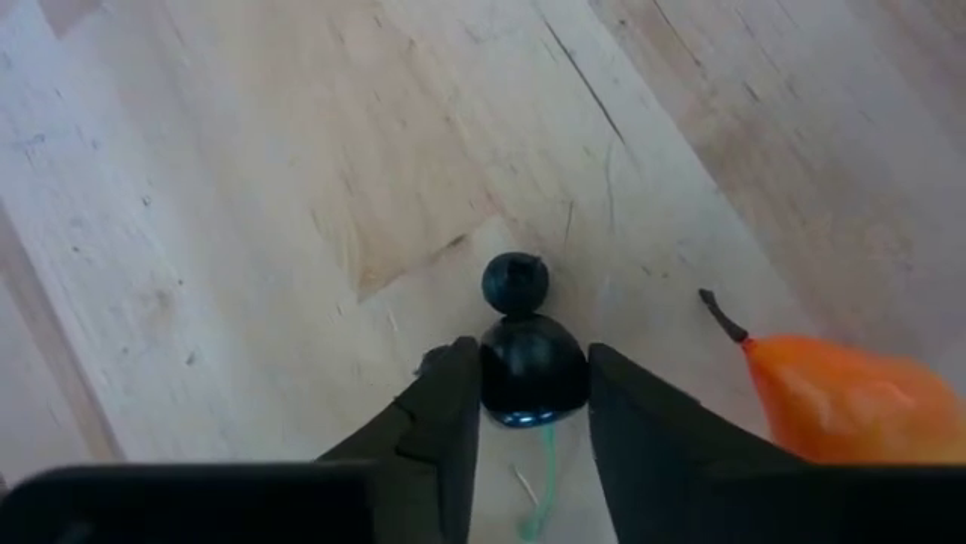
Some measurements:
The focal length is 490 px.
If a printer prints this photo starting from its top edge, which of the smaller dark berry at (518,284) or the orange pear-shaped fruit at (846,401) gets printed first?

The smaller dark berry.

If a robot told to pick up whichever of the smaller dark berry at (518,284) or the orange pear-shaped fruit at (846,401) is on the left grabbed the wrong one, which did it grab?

The orange pear-shaped fruit.

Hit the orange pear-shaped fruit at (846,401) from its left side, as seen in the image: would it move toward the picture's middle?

No.

